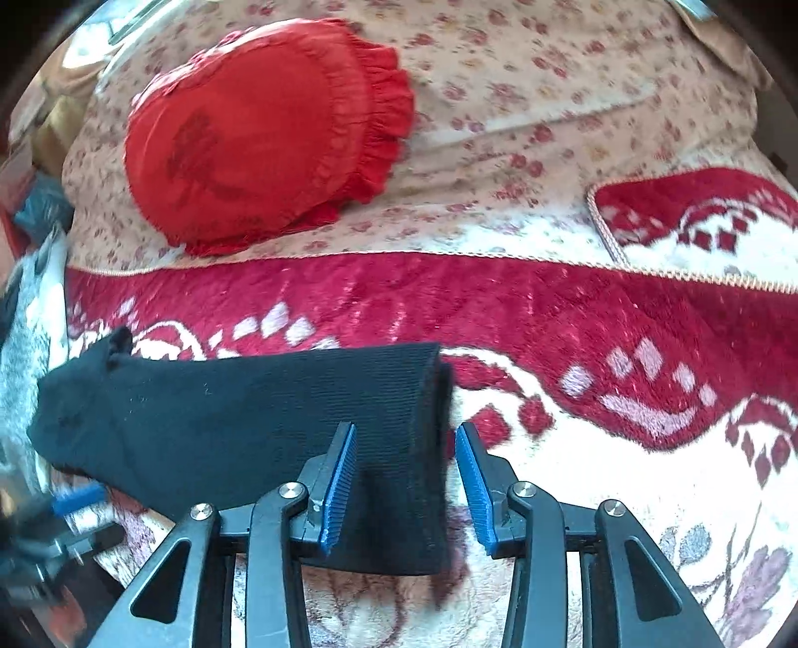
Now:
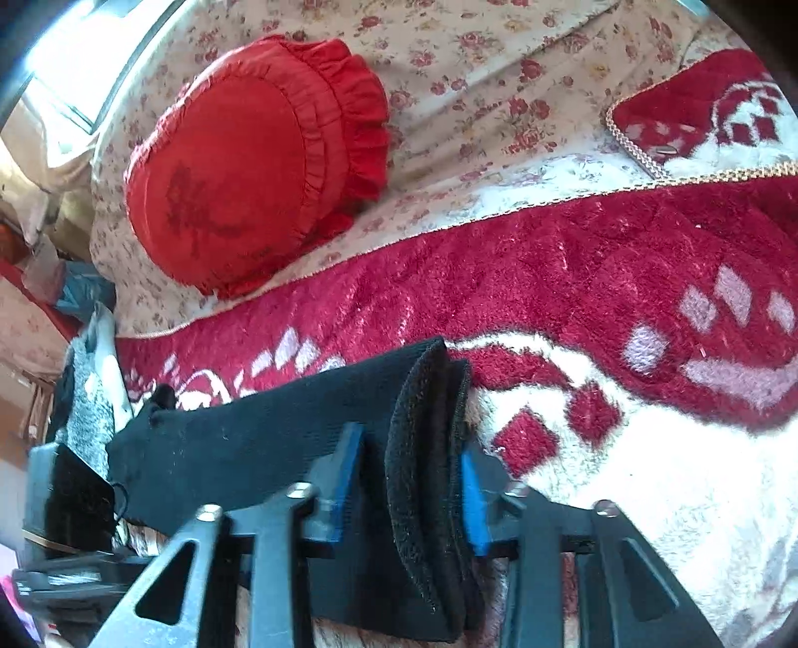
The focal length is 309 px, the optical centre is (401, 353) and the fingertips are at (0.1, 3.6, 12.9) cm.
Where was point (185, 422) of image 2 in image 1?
[151, 372]
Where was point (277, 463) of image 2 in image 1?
[263, 432]
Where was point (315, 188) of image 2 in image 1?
[321, 177]
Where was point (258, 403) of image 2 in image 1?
[245, 369]
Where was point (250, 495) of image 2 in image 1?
[228, 459]
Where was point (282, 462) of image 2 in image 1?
[270, 432]
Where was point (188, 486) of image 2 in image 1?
[148, 440]
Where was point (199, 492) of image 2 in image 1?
[163, 449]
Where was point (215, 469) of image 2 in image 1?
[185, 427]
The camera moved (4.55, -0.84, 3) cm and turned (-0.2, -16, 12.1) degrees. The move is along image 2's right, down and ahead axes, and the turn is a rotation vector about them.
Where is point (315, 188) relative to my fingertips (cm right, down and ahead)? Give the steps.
Same point in image 1: (321, 177)
Lens distortion: too large to triangulate
Depth by eye ≈ 27.5 cm
Right of the camera ≈ -8.8 cm
Down from the camera ≈ -16.9 cm
From the fingertips = (right, down, depth) - fingertips = (-8.8, -16.9, 27.5) - (0.1, 3.6, 12.9) = (-8.9, -20.5, 14.6) cm
Is that point where the fingertips would close? no
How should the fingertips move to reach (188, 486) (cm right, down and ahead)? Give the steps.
Same point in image 1: (148, 440)
Lens distortion: large, but it has little effect on this depth
Without the rotation = (148, 440) rotated by (0.2, 16, -12.1) degrees = (286, 461)
Disparity in x = 286 - 188 = 98 px
Pixels from centre = 286 - 401 = -115 px
Depth = (focal length * move right - pixels from centre * move ahead) / disparity = (309 * 4.55 - (-115) * 3) / 98 = (1405.95 - (-345)) / 98 = 1750.95 / 98 = 17.9 cm
Right of the camera ≈ -16.4 cm
Down from the camera ≈ 10.2 cm
From the fingertips = (right, down, depth) - fingertips = (-16.4, 10.2, 17.9) - (0.1, 3.6, 12.9) = (-16.5, 6.6, 5.0) cm
Is that point where the fingertips would close? no
